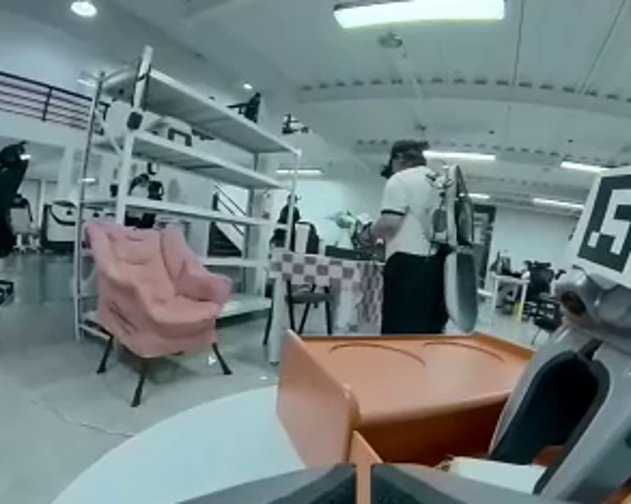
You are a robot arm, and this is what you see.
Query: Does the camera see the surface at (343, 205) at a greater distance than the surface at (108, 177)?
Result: No
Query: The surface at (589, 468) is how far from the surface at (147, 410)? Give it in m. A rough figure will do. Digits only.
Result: 1.7
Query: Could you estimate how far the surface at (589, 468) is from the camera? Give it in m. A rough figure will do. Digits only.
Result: 0.1
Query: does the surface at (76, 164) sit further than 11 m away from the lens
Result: No
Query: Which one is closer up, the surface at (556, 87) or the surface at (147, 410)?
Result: surface at (147, 410)
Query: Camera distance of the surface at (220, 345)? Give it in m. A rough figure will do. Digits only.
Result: 2.4
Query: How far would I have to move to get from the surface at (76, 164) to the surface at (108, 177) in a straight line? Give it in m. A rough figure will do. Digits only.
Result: 1.0
